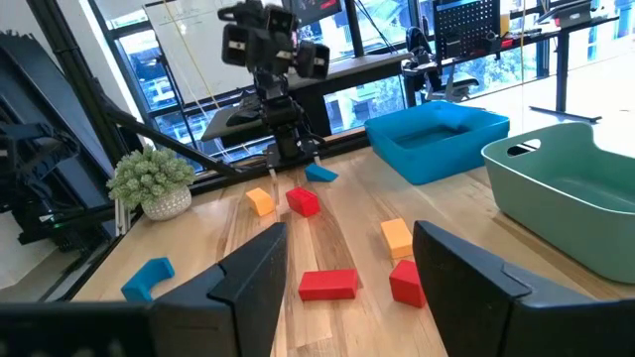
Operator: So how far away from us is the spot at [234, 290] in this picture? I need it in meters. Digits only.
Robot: 0.063
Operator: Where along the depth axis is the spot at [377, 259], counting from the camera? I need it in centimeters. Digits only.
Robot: 38.4
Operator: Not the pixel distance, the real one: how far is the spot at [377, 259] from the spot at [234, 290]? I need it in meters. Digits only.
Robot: 0.339
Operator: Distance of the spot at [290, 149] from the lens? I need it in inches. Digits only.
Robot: 29.0
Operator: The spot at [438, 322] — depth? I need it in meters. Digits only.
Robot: 0.088
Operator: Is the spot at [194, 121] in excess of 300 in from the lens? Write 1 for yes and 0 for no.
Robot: 0
